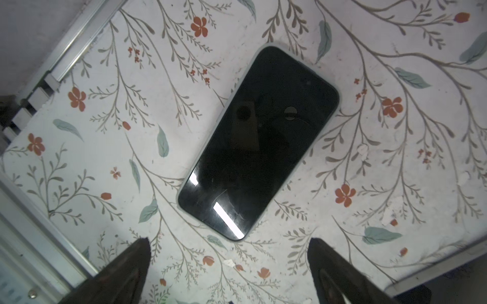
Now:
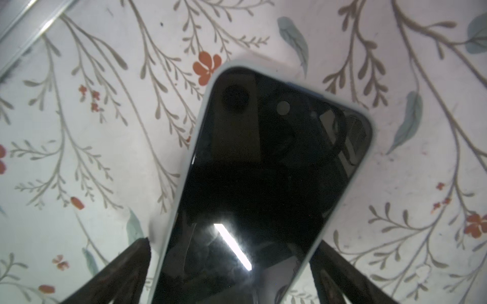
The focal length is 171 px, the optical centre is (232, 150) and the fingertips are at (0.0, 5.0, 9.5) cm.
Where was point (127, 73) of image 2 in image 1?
[154, 36]
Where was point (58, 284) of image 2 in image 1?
[113, 191]
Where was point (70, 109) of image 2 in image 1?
[123, 63]
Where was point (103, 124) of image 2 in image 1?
[141, 69]
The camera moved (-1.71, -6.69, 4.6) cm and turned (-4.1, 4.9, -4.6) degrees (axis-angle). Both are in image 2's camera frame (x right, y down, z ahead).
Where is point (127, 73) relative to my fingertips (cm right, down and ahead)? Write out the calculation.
Match in image 1: (154, 36)
Lens distortion: small, but non-square pixels can throw off triangulation
Depth ≈ 7.8 cm
Right of the camera ≈ -4.8 cm
Down from the camera ≈ -3.3 cm
Offset = (right, down, depth) - fingertips = (-4.8, -3.3, 7.8) - (0.0, 5.0, 9.5) = (-4.8, -8.3, -1.7) cm
If I closed now, would that point be between the fingertips? no
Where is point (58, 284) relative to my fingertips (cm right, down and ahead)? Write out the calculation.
Match in image 1: (113, 191)
Lens distortion: small
Without the rotation = (113, 191) rotated by (4.1, -4.9, 4.6) degrees = (89, 170)
Disparity in y = 170 - 284 = -114 px
Pixels from centre = 170 - 150 = 20 px
Depth = (focal length × move down - pixels from centre × move ahead) / disparity = (171 × (-6.69) - 20 × 4.6) / (-114) = (-1143.99 - 92) / (-114) = -1235.99 / (-114) = 10.8 cm
Right of the camera ≈ -11.0 cm
Down from the camera ≈ 8.0 cm
Offset = (right, down, depth) - fingertips = (-11.0, 8.0, 10.8) - (0.0, 5.0, 9.5) = (-11.0, 3.0, 1.3) cm
If I closed now, would that point be between the fingertips? no
